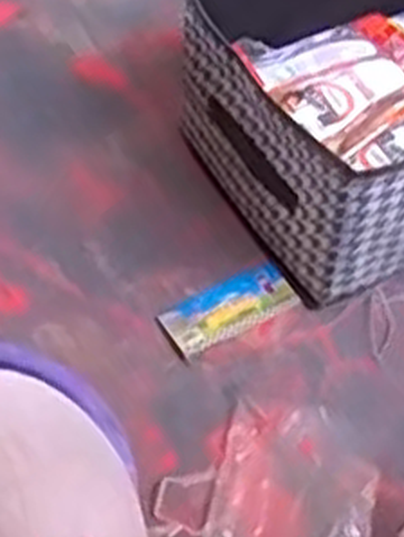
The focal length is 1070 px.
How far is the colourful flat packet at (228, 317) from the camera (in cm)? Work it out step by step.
Opposite edges: (167, 338), (287, 280)
Physical size ≈ 12.2 cm
Size in the image = √((287 - 167)² + (338 - 280)²) = 133 px
Distance = focal length · physical size / size in the image = 1070 · 12.2 / 133 = 98.2 cm
